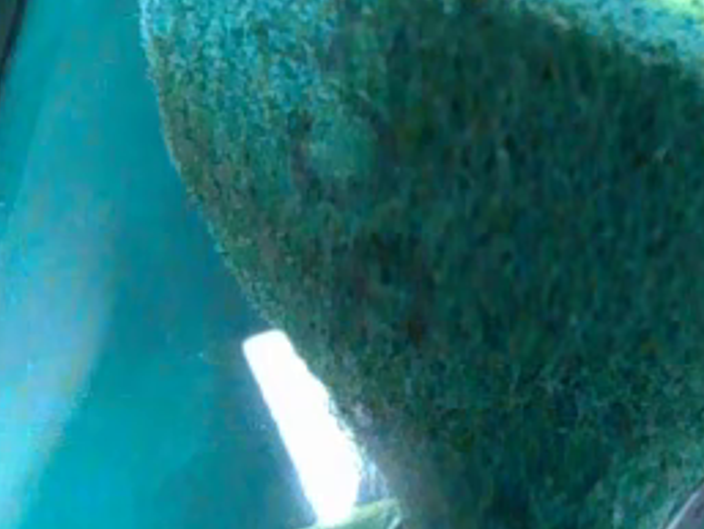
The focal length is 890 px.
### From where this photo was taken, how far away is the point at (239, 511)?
Looks like 25.2 cm.

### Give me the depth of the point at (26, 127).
23.0 cm, roughly.

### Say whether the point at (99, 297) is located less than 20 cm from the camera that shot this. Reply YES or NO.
NO

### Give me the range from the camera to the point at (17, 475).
It's 25.6 cm away.

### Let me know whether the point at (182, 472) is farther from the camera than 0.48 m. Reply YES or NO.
NO

